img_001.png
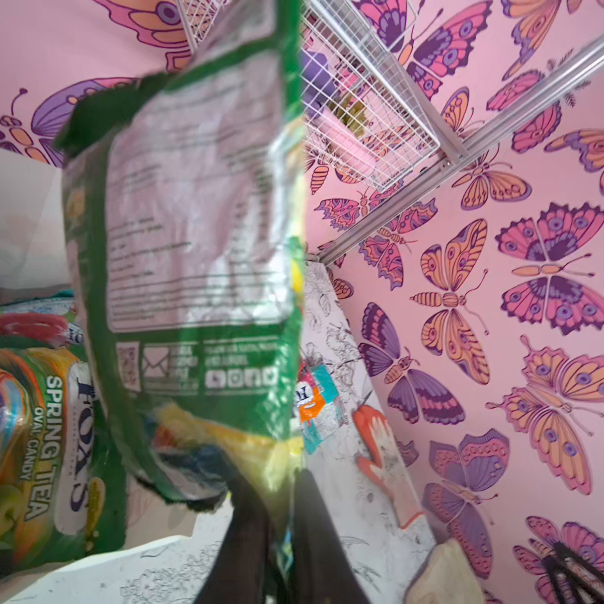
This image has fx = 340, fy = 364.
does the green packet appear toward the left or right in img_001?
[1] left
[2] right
1
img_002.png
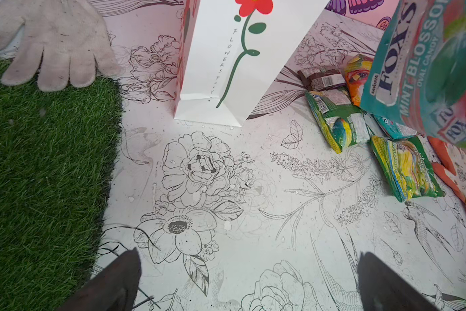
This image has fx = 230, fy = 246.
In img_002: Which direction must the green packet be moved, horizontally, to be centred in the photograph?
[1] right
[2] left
2
